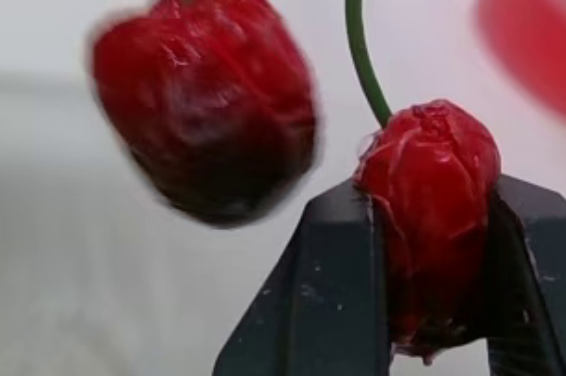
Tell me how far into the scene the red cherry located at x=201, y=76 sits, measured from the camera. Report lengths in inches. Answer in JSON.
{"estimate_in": 3}
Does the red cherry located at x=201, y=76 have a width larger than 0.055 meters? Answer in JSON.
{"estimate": false}
